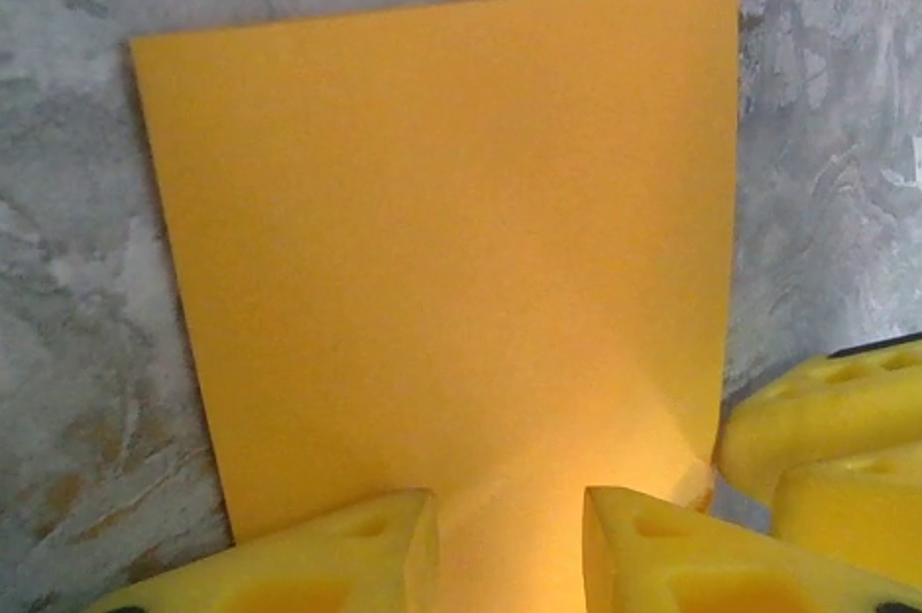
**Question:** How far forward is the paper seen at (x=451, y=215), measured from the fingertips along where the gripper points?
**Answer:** 0.014 m.

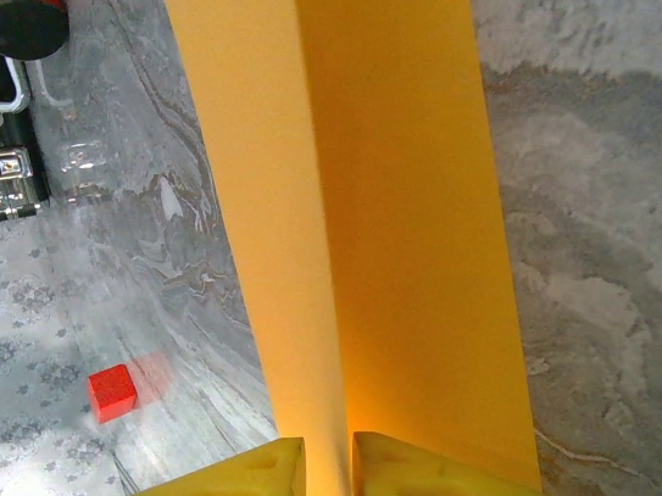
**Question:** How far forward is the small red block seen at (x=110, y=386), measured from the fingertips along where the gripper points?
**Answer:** 0.234 m.

